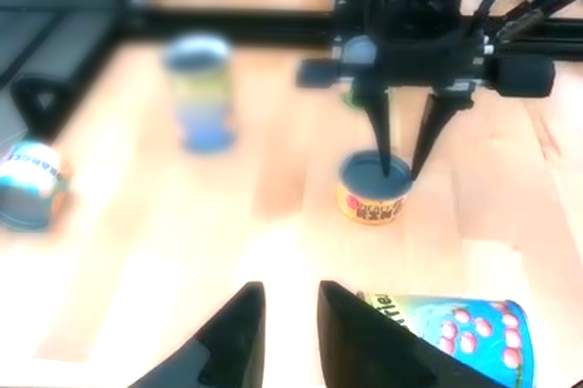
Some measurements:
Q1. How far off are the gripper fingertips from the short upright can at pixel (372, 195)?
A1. 29.0 cm

